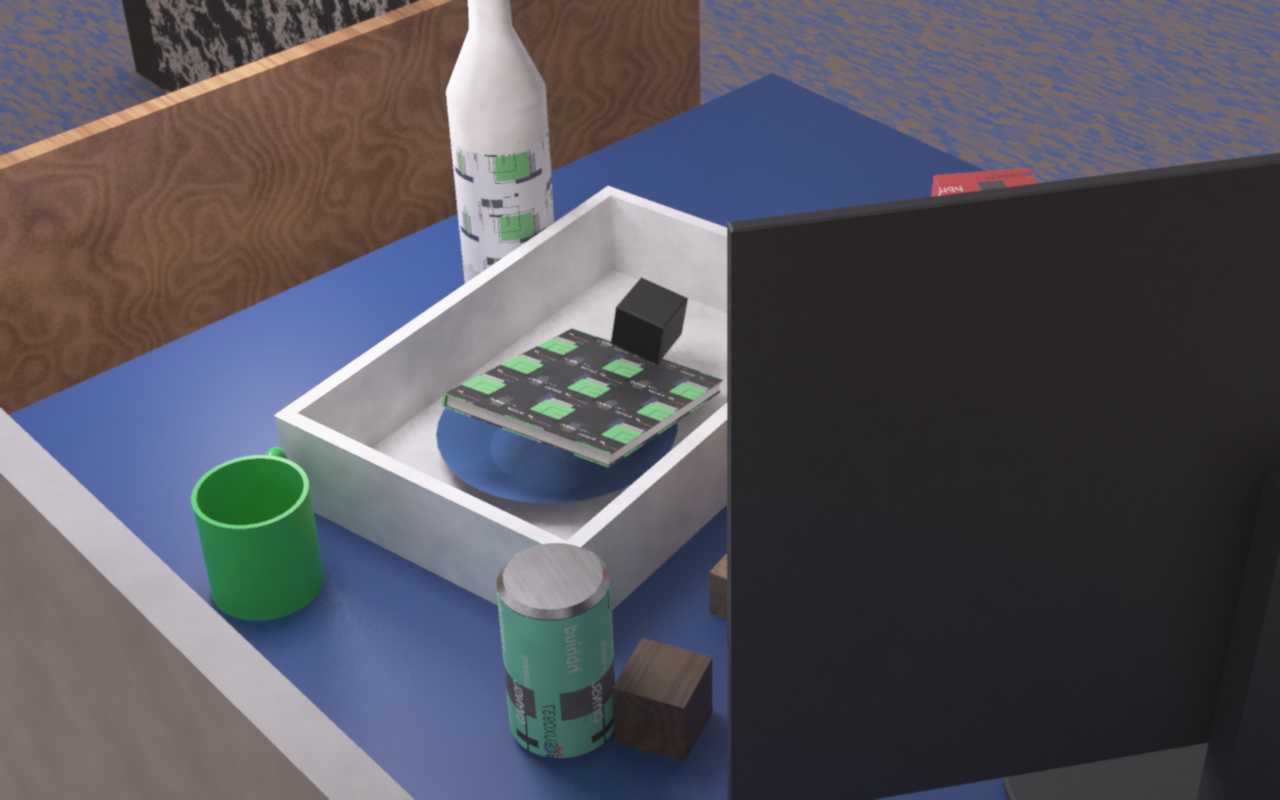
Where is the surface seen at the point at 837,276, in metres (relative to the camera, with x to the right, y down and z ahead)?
(0.083, -0.052, 0.801)

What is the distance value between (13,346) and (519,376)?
1.574ft

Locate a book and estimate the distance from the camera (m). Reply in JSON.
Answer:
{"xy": [584, 396], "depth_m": 1.347}

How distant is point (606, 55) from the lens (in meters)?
1.884

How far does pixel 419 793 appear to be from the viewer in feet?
3.725

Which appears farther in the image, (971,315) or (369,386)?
(369,386)

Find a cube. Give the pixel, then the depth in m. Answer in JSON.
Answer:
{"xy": [663, 699], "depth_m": 1.128}

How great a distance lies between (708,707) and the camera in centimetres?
117.2

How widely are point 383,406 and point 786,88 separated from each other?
2.103ft

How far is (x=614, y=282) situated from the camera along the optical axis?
1576 mm

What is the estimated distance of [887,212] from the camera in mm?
787

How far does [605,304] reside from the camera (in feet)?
5.085

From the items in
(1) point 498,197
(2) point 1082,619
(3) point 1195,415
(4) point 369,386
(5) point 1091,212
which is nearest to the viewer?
(5) point 1091,212

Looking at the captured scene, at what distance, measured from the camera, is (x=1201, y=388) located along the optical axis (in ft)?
2.877

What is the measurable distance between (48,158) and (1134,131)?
8.103 ft

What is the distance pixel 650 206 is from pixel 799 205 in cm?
19.4

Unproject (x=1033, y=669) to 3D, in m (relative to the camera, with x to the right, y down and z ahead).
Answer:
(0.199, 0.136, 0.965)

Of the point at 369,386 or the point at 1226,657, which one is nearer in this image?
the point at 1226,657

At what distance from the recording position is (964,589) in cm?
92.3
